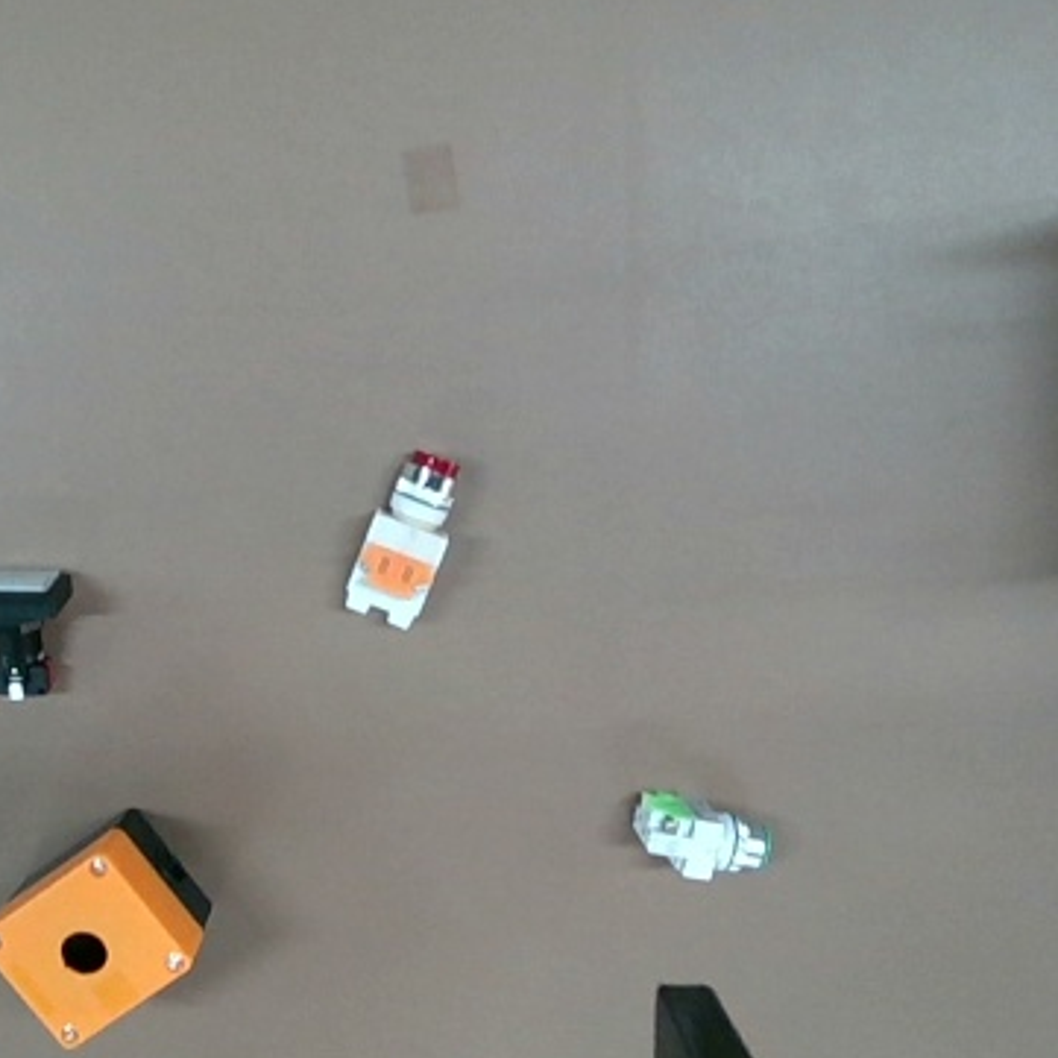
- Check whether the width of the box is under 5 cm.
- no
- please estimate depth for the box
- 52.8 cm
